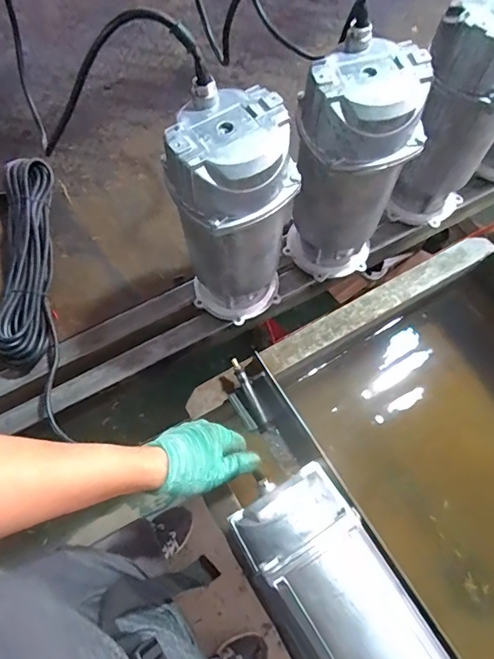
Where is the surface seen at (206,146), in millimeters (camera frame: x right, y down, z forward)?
(-39, -172, 443)

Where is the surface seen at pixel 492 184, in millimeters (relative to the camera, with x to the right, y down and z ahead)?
(411, -243, 806)

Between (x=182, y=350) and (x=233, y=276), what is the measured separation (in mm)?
159

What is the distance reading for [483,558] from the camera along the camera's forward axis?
0.761 meters

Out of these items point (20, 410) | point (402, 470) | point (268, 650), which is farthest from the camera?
point (268, 650)

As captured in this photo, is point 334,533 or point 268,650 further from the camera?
point 268,650

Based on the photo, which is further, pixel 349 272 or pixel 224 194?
pixel 349 272

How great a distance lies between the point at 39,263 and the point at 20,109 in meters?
0.369

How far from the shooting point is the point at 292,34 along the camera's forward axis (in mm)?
1039

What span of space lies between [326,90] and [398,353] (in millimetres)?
517

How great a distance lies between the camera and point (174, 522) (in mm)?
1303

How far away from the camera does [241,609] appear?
1.244m

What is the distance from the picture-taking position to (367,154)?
0.505 meters

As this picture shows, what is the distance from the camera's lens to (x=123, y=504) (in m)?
1.341

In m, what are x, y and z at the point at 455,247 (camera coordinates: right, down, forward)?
(0.334, -0.130, 0.764)

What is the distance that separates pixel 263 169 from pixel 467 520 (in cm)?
68.4

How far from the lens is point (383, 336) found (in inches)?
33.84

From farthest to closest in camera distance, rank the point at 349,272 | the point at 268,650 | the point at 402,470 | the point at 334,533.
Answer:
the point at 268,650 > the point at 402,470 > the point at 349,272 > the point at 334,533

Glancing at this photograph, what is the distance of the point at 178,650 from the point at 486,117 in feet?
2.167

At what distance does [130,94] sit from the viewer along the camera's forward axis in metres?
0.915

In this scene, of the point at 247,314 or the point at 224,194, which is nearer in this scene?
the point at 224,194

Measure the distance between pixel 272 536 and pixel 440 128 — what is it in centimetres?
54.3

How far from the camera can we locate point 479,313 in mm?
804
